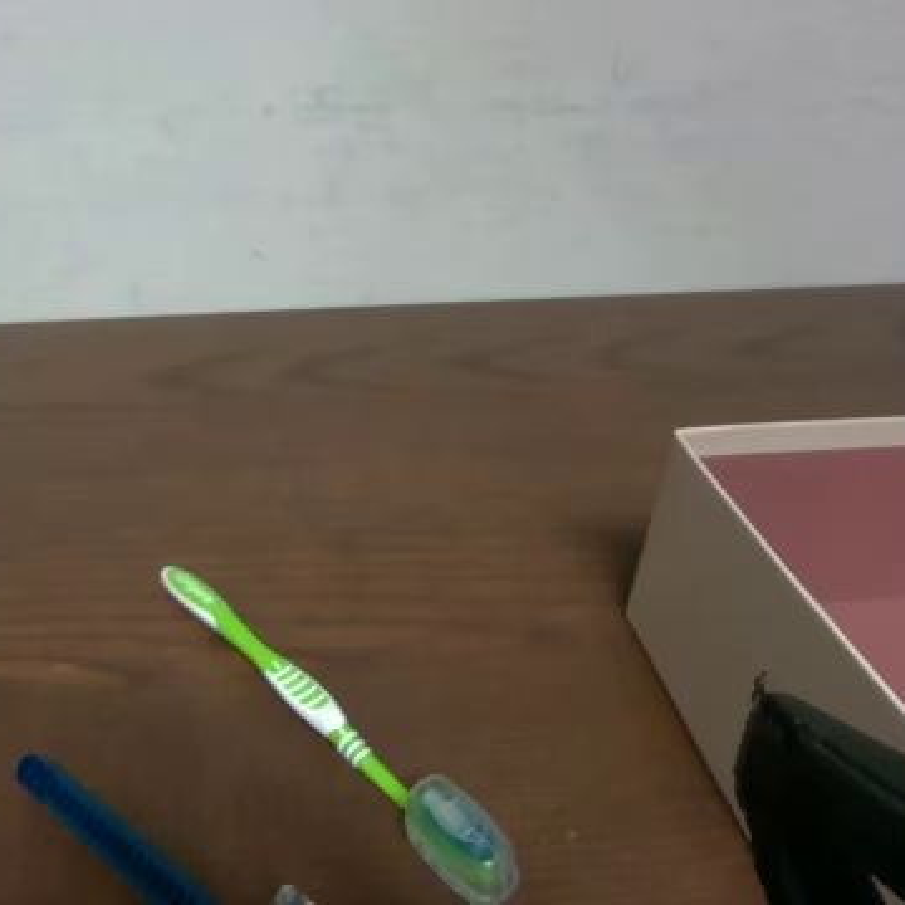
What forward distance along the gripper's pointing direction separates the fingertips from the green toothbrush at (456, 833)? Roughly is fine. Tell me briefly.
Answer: Around 4 inches to go.
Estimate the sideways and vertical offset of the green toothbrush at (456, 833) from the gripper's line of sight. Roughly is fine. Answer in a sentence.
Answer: 1 inch to the right and 5 inches down should do it.
